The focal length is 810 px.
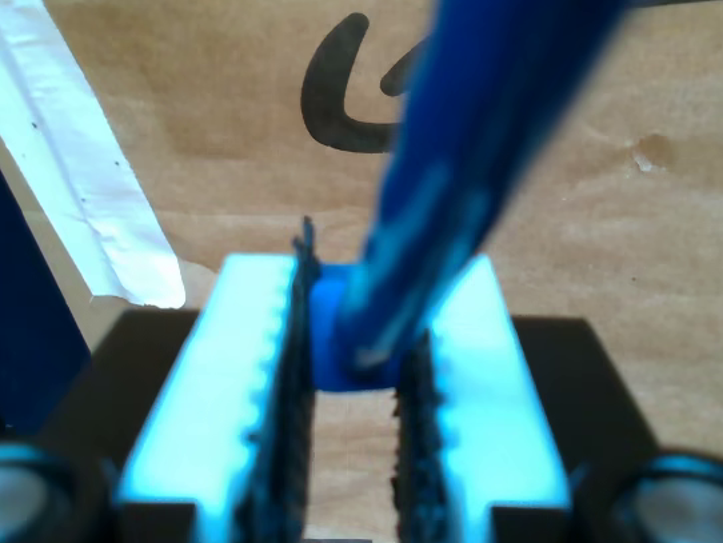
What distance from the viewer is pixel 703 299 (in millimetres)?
296

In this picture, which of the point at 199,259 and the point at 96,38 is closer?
the point at 96,38

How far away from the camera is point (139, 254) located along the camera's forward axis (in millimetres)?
330

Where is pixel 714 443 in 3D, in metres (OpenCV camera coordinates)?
(0.151, 0.074, 0.347)

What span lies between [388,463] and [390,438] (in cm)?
1.8

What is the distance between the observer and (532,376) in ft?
0.275

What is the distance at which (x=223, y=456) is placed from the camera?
7.1 cm

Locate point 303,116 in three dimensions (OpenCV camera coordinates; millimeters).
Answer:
(-19, -51, 271)

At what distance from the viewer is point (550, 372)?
8.5cm

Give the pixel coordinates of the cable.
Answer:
(476, 164)

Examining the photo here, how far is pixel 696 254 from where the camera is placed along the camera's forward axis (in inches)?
11.14

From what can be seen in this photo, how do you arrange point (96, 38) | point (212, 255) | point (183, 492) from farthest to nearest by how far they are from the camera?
1. point (212, 255)
2. point (96, 38)
3. point (183, 492)

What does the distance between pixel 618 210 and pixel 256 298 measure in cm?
20.7

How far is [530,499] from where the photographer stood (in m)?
0.066

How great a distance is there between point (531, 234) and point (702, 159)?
0.062 meters

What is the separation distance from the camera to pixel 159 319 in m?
0.096

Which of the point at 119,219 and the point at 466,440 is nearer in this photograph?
the point at 466,440

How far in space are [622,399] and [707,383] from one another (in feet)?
0.887
